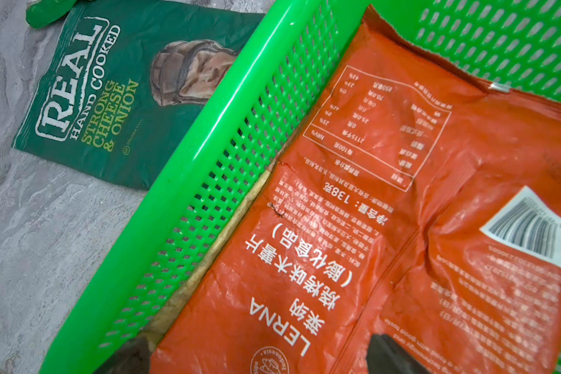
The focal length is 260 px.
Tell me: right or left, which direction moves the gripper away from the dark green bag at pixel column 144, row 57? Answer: right
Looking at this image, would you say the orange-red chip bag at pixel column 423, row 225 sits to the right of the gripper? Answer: yes
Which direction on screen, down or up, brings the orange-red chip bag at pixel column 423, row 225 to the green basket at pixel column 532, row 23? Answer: up
